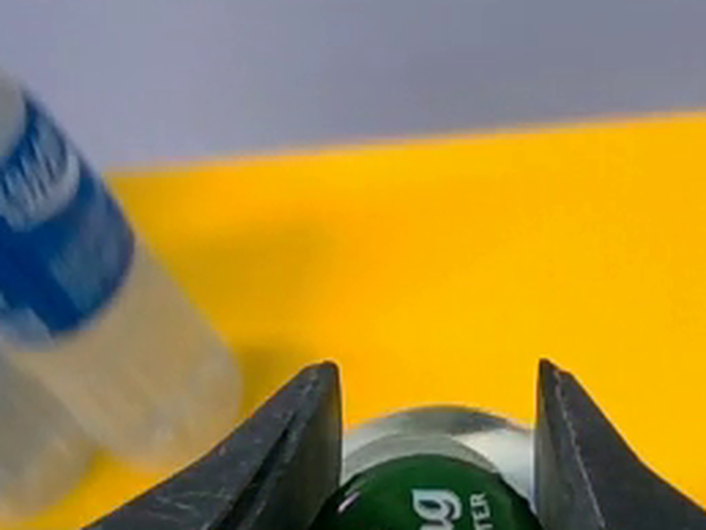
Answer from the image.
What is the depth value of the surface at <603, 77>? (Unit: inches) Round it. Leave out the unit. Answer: 27
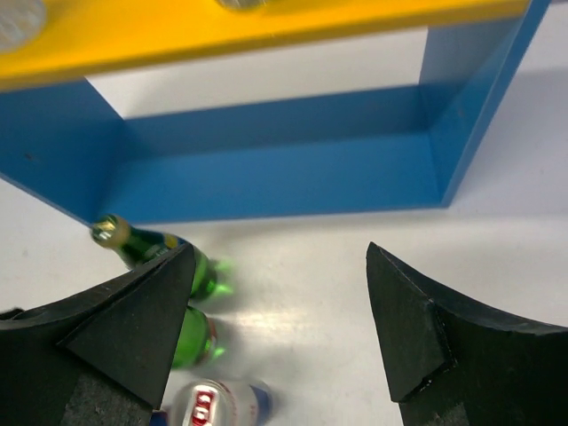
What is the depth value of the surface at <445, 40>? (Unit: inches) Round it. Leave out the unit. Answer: 14
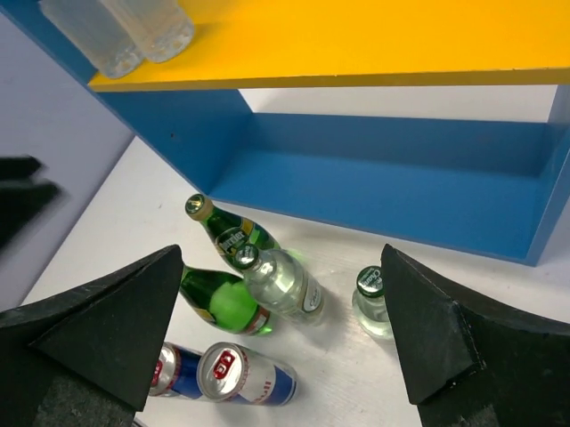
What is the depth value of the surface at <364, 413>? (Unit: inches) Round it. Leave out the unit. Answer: 15
